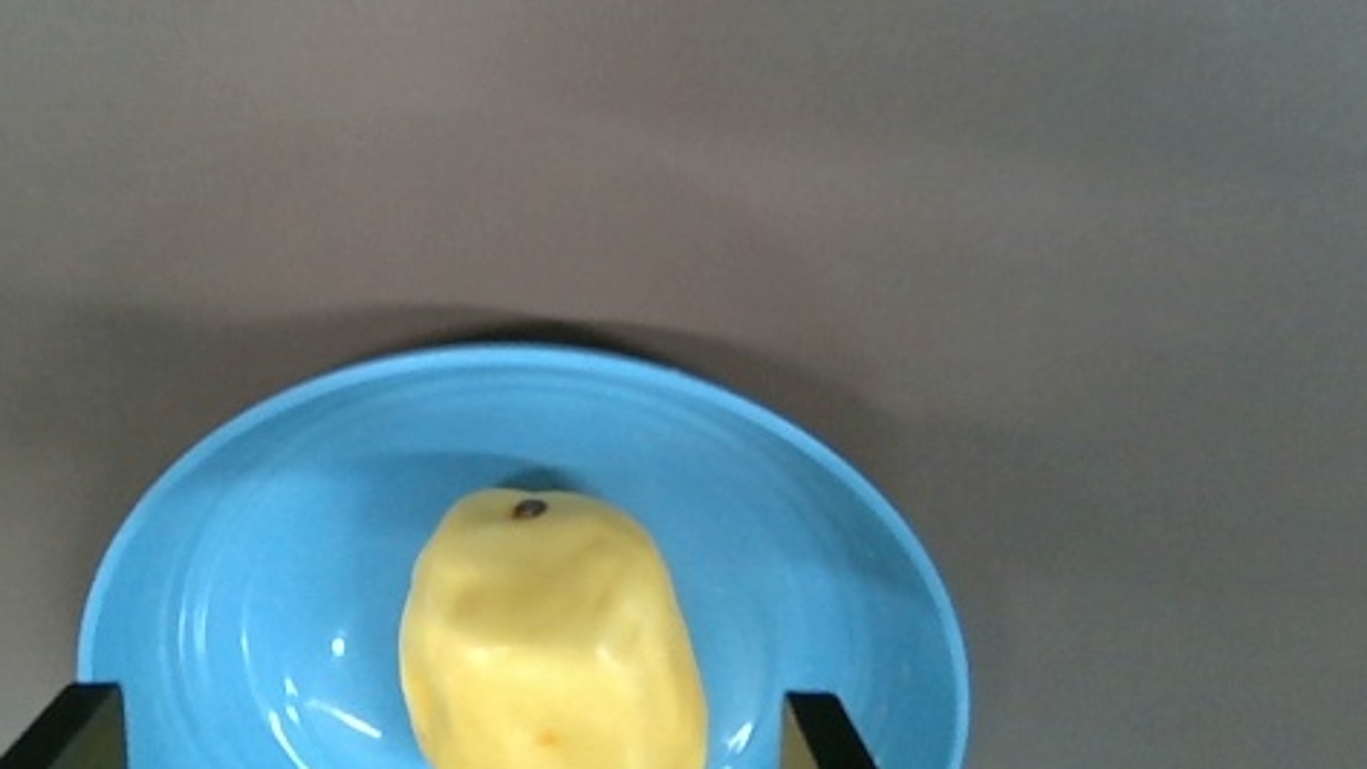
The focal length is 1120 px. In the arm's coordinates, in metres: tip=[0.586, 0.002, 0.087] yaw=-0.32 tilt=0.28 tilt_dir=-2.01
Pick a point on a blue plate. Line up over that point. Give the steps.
Blue plate: at (244, 614)
Going straight down, the gripper lands at: (495, 435)
Error right in the picture ~ -0.060 m
Error up in the picture ~ -0.050 m
Picture right, in the arm's axes = (cos(yaw), sin(yaw)) = (cos(-0.32), sin(-0.32)) = (0.949, -0.315)
Picture up, in the arm's axes = (-sin(yaw), cos(yaw)) = (0.315, 0.949)
Move = error right * picture right + error up * picture up = -0.060 * (0.949, -0.315) + (-0.050) * (0.315, 0.949) = (-0.073, -0.029) m
Goal = tip + move = (0.586, 0.002) + (-0.073, -0.029) = (0.513, -0.027) m
Distance to move = sqrt((-0.073)**2 + (-0.029)**2) = 0.079 m
Already lined up (within 0.02 m)? 0.079 >= 0.02, so no
